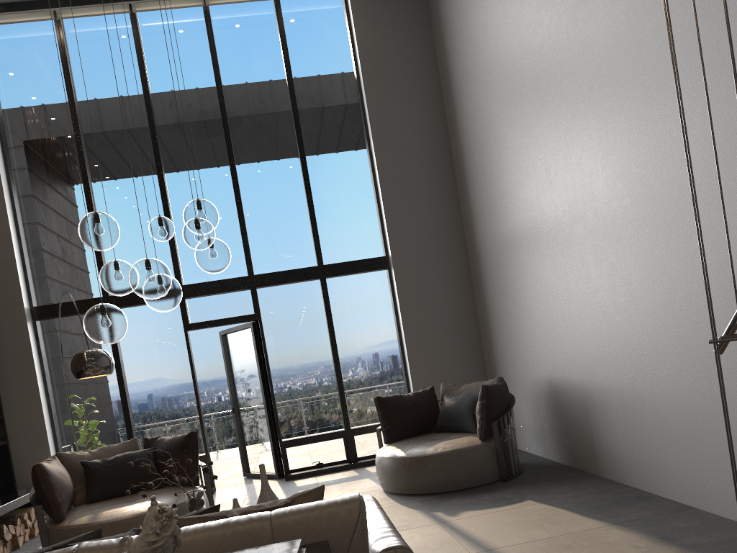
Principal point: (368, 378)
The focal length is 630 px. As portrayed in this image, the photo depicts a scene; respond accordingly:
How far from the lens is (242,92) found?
7711 millimetres

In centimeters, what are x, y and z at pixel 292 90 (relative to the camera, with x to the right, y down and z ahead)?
(-93, -352, 768)

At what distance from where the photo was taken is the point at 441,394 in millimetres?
6807

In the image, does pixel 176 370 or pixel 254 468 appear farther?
pixel 254 468

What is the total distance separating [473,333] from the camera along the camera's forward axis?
783cm

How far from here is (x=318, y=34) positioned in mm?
7818

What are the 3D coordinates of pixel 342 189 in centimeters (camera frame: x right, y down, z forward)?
(-32, -238, 788)

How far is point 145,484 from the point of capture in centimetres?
578

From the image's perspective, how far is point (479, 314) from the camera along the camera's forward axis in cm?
775

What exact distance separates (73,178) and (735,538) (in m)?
7.56

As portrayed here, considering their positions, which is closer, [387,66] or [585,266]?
[585,266]

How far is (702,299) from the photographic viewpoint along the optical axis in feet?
12.0

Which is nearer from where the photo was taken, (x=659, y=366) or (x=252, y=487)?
(x=659, y=366)

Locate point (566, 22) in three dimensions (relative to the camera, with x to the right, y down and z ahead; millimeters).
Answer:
(1451, -2616, 4625)

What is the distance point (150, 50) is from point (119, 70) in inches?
17.7

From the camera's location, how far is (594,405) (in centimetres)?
517

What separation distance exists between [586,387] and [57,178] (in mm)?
6395

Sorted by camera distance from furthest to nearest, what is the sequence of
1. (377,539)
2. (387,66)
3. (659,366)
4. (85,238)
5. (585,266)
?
1. (387,66)
2. (585,266)
3. (659,366)
4. (85,238)
5. (377,539)

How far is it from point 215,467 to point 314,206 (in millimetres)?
4431

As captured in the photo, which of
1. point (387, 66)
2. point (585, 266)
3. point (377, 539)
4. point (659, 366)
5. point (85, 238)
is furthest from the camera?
point (387, 66)

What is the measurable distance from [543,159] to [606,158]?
1.02 meters

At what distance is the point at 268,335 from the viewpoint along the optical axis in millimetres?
7780

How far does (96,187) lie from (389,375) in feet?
13.8
